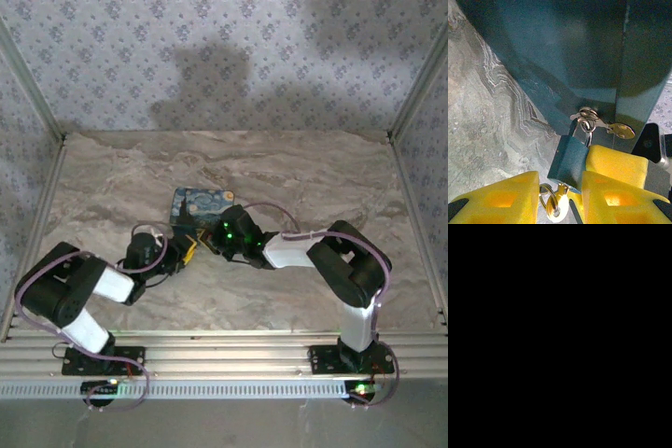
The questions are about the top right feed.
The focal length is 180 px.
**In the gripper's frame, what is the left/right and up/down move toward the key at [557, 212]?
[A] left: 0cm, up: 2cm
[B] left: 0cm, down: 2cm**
B

